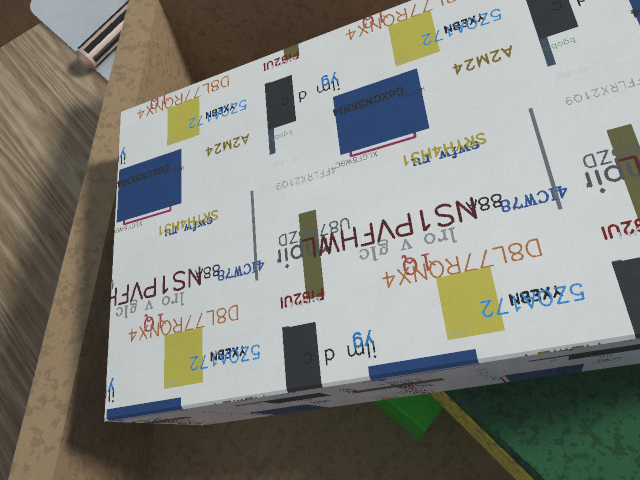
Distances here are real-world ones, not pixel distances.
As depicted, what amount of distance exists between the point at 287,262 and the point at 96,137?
4.69 inches

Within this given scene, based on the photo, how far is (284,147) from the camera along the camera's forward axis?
15.2cm

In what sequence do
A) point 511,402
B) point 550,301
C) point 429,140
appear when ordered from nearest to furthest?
1. point 550,301
2. point 429,140
3. point 511,402

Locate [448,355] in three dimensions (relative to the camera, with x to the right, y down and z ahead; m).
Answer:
(0.028, 0.025, 0.116)

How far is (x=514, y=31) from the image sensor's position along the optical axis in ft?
0.445

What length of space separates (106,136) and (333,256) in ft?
0.415

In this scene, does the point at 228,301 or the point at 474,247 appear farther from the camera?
the point at 228,301

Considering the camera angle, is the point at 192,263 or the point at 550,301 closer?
the point at 550,301

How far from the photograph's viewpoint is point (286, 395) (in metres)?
0.133

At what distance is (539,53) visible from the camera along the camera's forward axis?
0.131m

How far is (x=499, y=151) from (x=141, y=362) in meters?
0.108

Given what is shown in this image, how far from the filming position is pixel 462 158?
0.130 m

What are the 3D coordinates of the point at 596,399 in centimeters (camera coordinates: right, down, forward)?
(7.8, 4.5, 15.2)

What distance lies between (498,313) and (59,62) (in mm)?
330

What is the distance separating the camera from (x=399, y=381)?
0.425ft

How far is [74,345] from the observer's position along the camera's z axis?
0.178m

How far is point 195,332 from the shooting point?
0.471 feet

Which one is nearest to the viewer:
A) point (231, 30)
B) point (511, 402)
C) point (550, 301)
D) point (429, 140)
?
point (550, 301)

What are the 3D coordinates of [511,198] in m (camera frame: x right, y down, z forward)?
(0.043, -0.009, 0.122)

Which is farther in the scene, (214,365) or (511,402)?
(511,402)

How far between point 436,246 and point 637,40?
6.5 centimetres

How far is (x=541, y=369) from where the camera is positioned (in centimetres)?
13.5
